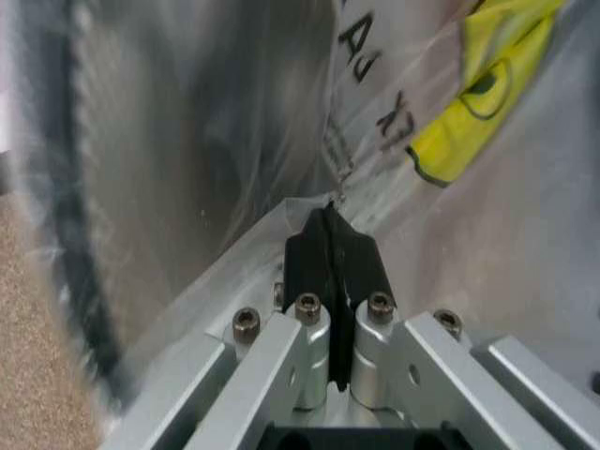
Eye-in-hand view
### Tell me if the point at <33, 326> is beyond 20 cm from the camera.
yep

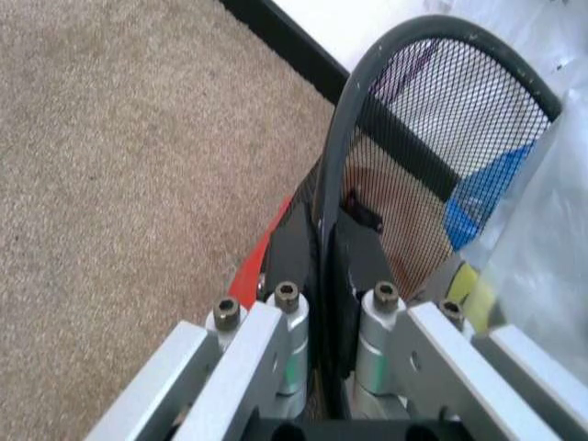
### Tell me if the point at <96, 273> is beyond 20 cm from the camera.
yep

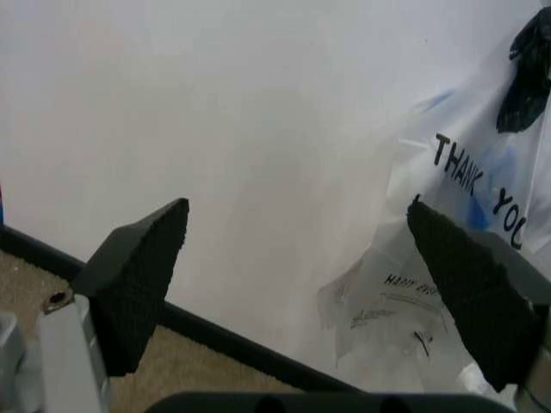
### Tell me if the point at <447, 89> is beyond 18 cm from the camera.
yep

